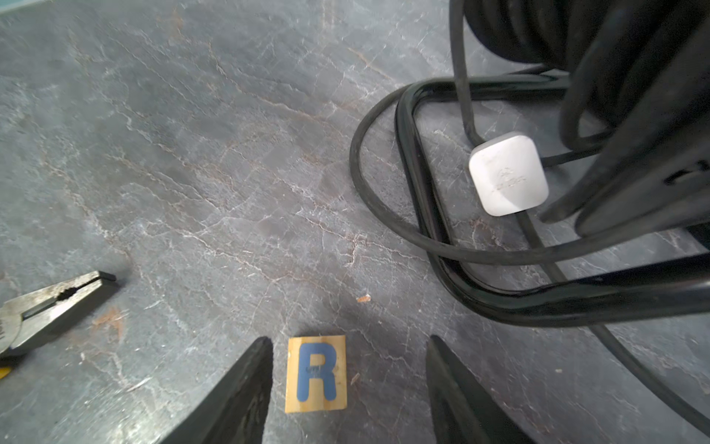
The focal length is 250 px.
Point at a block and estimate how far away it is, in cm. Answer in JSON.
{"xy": [316, 378], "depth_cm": 12.3}
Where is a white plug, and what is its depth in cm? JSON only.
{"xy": [504, 161], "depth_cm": 16.7}
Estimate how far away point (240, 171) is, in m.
0.183
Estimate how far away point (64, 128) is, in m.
0.183
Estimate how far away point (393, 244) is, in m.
0.171
